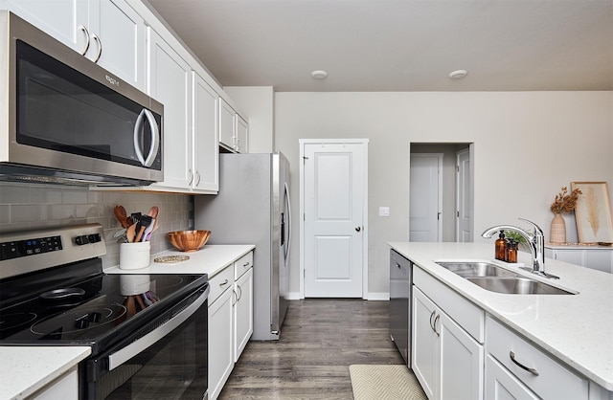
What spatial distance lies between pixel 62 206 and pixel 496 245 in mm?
2482

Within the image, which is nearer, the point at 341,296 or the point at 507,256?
the point at 507,256

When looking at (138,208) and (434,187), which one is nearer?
(138,208)

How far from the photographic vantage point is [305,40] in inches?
105

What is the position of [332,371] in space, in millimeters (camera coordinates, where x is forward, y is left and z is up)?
(2279, -195, -1271)

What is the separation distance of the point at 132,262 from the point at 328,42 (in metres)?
2.30

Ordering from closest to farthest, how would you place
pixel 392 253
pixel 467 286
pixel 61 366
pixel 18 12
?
pixel 61 366
pixel 18 12
pixel 467 286
pixel 392 253

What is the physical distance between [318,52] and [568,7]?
1888 mm

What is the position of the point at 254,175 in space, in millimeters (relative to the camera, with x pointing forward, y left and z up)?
(2787, 472, 221)

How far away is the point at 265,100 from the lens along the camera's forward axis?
3.78 m

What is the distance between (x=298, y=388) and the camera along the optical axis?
207 centimetres

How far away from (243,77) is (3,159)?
9.79 ft

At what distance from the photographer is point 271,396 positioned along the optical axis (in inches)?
78.4

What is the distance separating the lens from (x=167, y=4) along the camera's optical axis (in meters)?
2.14

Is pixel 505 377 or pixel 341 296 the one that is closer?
pixel 505 377

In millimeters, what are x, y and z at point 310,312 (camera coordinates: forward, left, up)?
(3473, -49, -1267)

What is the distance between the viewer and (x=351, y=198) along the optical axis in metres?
3.96

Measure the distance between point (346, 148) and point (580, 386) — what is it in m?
3.37

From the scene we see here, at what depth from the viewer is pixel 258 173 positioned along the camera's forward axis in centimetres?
278

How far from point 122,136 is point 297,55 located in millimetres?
2114

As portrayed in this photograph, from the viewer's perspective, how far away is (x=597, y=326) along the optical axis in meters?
0.96

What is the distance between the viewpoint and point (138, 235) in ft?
5.92

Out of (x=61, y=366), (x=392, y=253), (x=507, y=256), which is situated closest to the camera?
(x=61, y=366)
